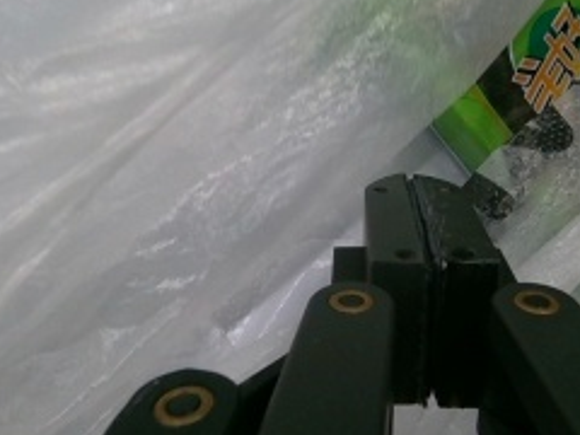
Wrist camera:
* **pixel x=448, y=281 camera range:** 0.07 metres
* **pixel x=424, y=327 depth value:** 0.08 metres
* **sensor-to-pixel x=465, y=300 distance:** 0.07 metres
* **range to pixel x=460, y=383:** 0.08 metres
